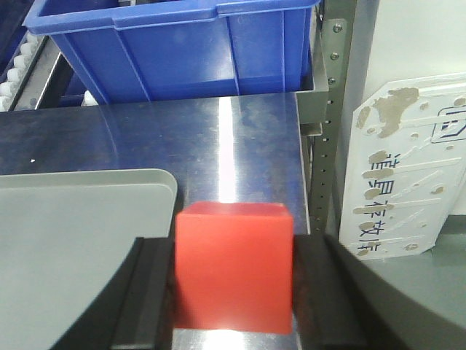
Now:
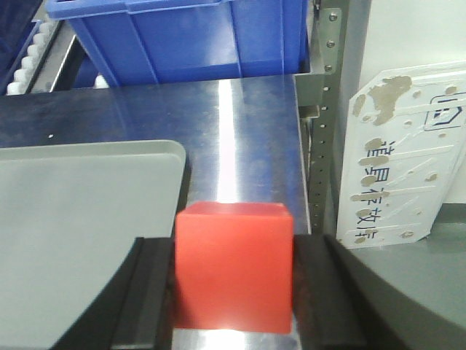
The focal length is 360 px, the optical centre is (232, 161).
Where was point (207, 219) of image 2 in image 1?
moved
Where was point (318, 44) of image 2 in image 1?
[321, 56]
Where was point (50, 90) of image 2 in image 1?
[35, 107]
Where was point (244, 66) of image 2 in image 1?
[242, 82]
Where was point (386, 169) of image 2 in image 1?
[391, 182]
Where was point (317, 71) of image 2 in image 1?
[320, 88]
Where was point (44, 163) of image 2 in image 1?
[24, 192]
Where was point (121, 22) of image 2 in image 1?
[109, 38]
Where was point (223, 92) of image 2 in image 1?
[221, 111]
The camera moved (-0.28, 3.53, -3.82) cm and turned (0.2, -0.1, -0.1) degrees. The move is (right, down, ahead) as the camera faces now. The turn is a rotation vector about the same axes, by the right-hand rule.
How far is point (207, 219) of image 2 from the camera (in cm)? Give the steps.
Match in image 1: it moved, so can't triangulate
Estimated depth ≈ 10.2 cm
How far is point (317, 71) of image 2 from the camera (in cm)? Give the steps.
Match in image 1: (320, 88)
Lens distortion: small
Without the rotation = (320, 88) rotated by (-0.2, 0.1, 0.1) degrees = (321, 89)
Shift in y = 89 − 71 = 18 px
Pixels from centre = 89 − 161 = -72 px
Depth = (focal length × move down − pixels from centre × move ahead) ÷ shift = (360 × 3.53 − (-72) × (-3.82)) ÷ 18 = (1270.8 − 275.04) ÷ 18 = 995.76 ÷ 18 = 55.3 cm
